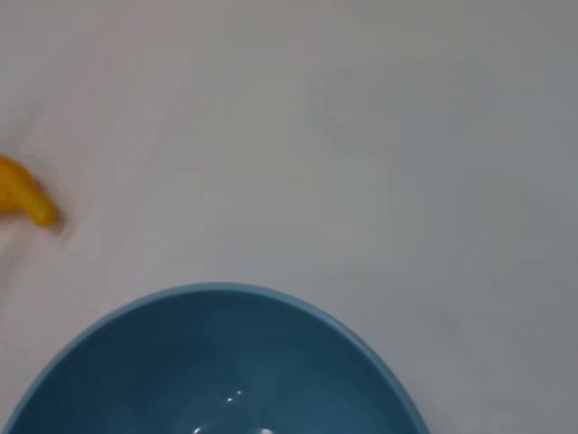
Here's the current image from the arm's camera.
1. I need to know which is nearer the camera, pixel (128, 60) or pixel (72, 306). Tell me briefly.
Should be pixel (72, 306).
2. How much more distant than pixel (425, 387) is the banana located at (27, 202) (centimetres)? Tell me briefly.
Around 7.6 cm, I think.
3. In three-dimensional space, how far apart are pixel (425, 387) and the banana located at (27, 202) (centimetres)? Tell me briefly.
Looks like 24.9 cm.
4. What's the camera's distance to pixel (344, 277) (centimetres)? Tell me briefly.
Somewhere near 28.3 cm.
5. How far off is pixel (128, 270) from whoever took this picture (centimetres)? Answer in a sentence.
I'd say 31.4 cm.
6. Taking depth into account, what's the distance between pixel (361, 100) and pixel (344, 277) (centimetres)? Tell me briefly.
Straight line: 10.9 cm.
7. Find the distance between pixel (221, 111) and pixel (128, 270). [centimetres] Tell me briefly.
Estimated: 11.3 cm.
